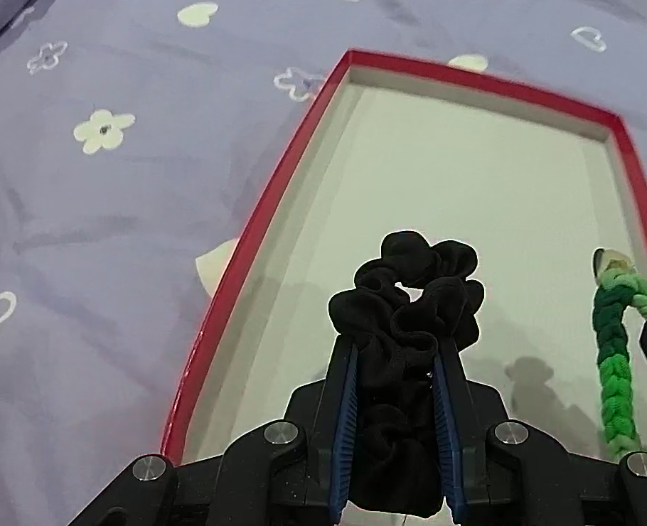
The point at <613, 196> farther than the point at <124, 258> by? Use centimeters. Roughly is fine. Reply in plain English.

4 centimetres, approximately.

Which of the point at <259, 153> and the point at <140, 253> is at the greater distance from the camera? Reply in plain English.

It would be the point at <259, 153>.

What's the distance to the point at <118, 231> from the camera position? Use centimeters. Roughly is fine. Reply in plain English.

I'd say 22 centimetres.

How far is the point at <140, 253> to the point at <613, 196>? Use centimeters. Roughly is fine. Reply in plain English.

Roughly 29 centimetres in a straight line.

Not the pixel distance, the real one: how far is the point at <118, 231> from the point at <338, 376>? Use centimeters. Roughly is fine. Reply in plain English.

They're about 17 centimetres apart.

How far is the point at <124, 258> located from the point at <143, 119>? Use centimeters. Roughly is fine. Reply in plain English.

My estimate is 11 centimetres.

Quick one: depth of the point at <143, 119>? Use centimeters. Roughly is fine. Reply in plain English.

Its depth is about 27 centimetres.

